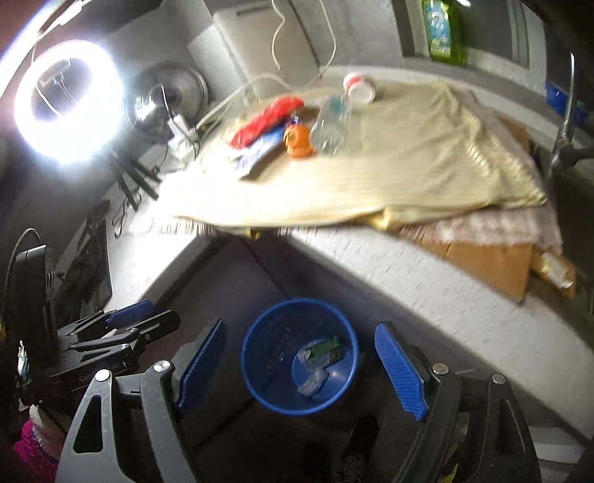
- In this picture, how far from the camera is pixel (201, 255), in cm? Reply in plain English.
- Around 34.1 centimetres.
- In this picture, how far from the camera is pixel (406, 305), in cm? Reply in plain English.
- The depth is 18.6 centimetres.
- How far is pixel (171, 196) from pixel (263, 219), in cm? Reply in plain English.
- Close to 23.5 centimetres.
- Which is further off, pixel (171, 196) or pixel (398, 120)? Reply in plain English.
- I think pixel (171, 196).
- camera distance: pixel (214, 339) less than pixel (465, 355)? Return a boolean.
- True
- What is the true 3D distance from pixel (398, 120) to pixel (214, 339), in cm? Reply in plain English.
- About 38.9 centimetres apart.
